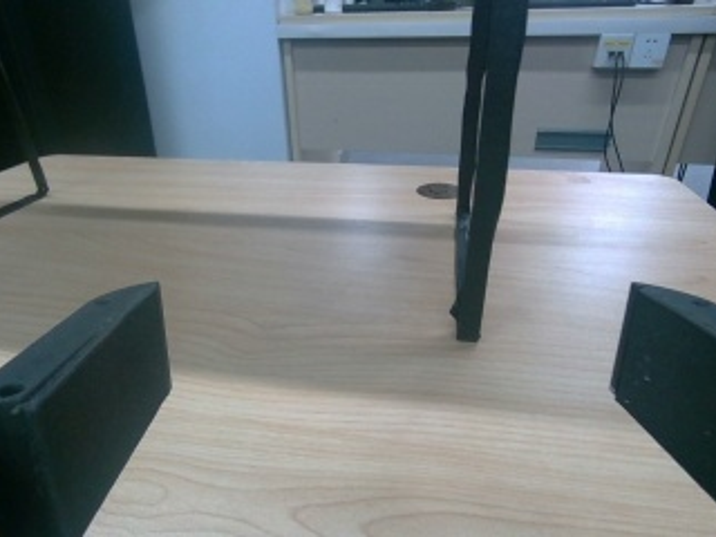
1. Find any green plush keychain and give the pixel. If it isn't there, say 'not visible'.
not visible
